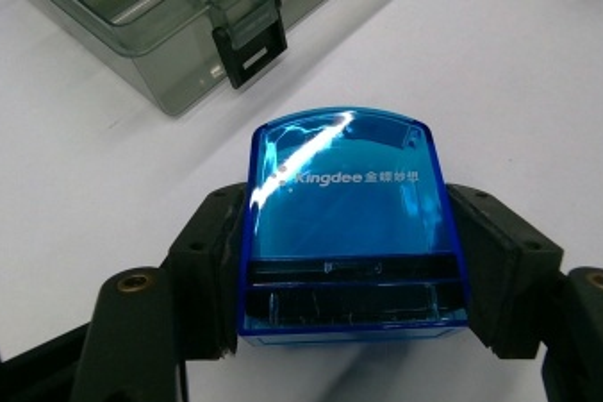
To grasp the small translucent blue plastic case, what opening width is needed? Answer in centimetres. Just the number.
4.8
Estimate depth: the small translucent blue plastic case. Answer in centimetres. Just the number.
8.3
